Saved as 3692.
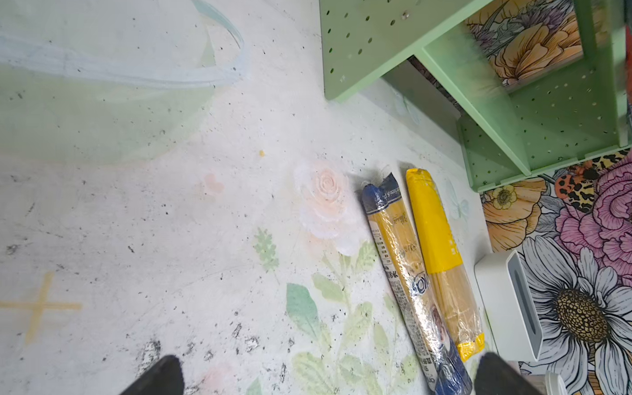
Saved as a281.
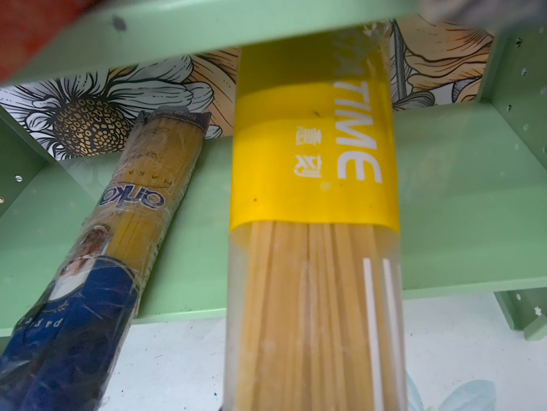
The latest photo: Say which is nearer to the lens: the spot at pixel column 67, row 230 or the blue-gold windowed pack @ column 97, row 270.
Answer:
blue-gold windowed pack @ column 97, row 270
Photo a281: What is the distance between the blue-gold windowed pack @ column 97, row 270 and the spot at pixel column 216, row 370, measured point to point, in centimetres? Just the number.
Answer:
16.1
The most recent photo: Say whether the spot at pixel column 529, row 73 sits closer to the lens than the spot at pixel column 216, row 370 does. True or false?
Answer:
true
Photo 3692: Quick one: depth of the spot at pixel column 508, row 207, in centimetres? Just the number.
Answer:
75.0
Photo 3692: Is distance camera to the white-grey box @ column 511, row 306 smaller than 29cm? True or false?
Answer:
false
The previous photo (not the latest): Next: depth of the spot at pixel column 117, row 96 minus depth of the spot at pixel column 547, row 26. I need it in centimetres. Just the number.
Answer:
-38.8
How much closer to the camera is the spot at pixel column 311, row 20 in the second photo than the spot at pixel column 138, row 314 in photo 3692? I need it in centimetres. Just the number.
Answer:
11.3
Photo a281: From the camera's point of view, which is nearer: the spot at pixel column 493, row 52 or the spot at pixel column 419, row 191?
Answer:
spot at pixel column 419, row 191
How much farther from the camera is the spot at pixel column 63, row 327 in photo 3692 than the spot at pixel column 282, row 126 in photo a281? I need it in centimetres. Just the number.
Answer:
5.2
